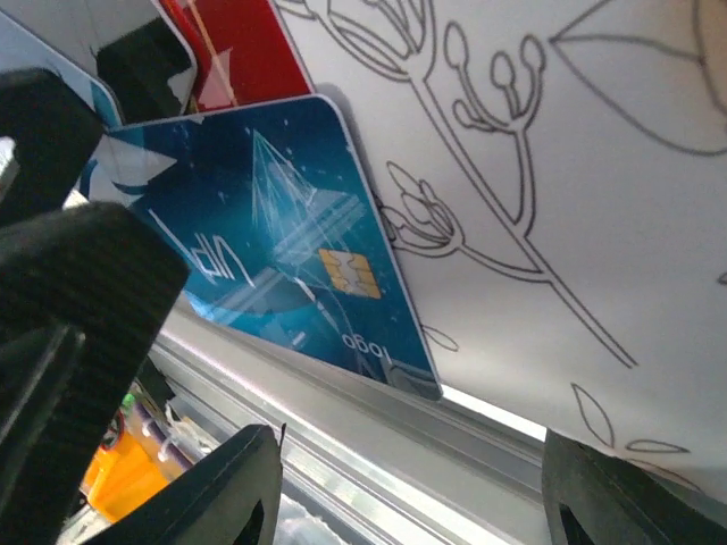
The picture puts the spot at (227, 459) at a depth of 7.8 cm.
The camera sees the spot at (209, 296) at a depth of 12.6 cm.
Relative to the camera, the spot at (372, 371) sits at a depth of 9.4 cm.
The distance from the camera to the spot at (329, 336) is 9.6 cm.
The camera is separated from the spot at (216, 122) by 7.9 cm.
